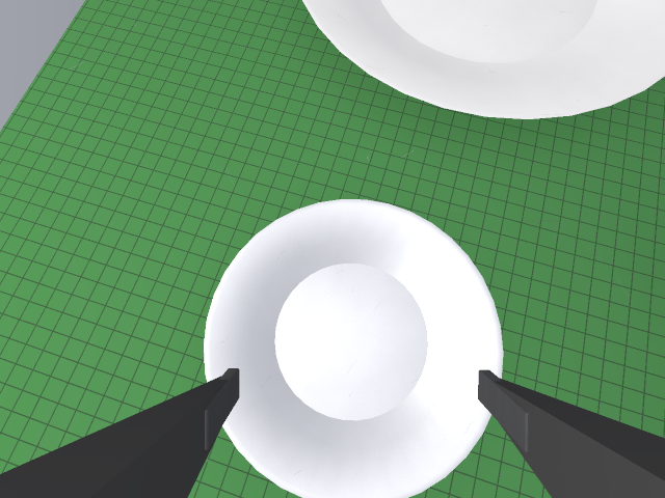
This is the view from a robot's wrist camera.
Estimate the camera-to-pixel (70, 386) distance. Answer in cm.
around 18.6 centimetres
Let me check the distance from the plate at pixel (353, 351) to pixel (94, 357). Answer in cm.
around 13.6 centimetres
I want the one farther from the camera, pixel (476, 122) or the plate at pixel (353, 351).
pixel (476, 122)
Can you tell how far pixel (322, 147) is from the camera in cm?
around 22.3 centimetres
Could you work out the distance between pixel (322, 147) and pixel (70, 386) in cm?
around 18.9 centimetres
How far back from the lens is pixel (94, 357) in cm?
around 19.0 centimetres
